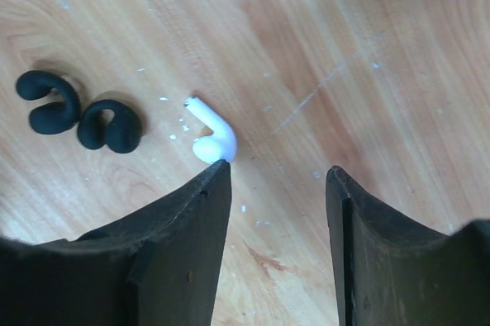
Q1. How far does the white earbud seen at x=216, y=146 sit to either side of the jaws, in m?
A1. 0.027 m left.

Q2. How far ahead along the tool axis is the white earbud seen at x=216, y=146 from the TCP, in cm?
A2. 1.0 cm.

